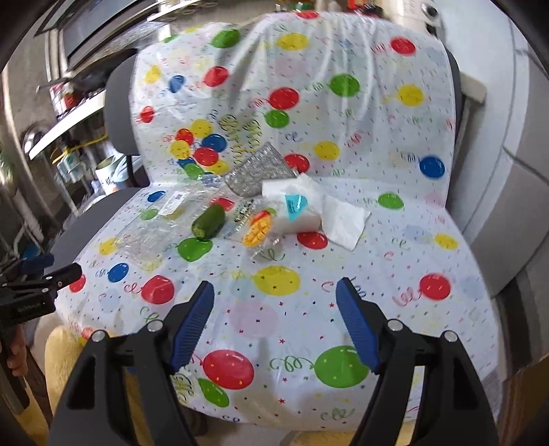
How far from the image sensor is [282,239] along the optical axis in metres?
0.278

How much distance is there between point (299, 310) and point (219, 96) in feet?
1.132

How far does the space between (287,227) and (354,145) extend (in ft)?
0.648

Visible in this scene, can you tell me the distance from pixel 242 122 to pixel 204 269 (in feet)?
0.849

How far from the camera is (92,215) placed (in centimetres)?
36.6

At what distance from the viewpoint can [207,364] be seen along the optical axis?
0.166 m

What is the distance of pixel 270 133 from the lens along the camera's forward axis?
1.132ft

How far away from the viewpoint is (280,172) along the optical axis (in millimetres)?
328

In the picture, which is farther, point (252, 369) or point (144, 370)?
point (252, 369)

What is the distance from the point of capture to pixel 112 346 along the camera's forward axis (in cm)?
5.9

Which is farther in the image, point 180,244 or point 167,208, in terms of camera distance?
point 167,208

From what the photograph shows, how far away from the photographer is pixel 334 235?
0.930ft

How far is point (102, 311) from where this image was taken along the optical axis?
196 mm

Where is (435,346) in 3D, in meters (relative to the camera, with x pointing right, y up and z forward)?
(0.067, -0.048, 0.059)

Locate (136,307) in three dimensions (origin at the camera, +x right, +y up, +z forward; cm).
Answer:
(-16.3, -9.0, 20.0)

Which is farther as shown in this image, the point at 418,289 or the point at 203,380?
the point at 418,289

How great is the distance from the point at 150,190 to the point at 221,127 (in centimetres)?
23.6
